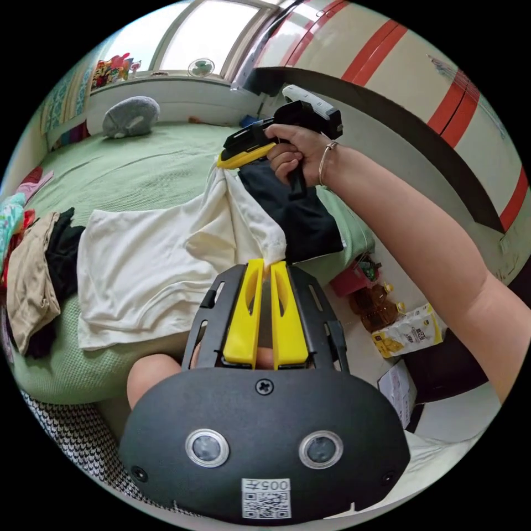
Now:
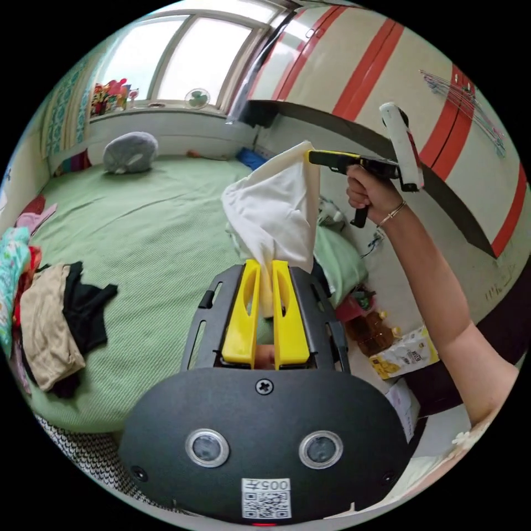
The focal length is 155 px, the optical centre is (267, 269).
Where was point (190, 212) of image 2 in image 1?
[191, 162]
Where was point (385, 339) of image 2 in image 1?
[389, 314]
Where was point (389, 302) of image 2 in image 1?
[393, 277]
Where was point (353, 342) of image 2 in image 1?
[355, 317]
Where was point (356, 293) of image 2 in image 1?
[362, 263]
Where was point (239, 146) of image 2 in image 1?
[243, 114]
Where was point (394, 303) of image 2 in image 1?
[399, 277]
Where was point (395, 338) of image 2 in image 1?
[399, 314]
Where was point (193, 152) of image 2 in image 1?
[195, 119]
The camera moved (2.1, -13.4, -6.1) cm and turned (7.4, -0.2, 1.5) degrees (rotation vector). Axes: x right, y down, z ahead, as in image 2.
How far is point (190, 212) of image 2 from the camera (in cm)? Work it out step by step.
Same point in image 1: (191, 162)
Lens distortion: too large to triangulate
Estimated depth ≈ 72.9 cm
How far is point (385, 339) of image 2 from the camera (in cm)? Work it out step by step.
Same point in image 1: (389, 314)
Lens distortion: too large to triangulate
Estimated depth ≈ 114.6 cm
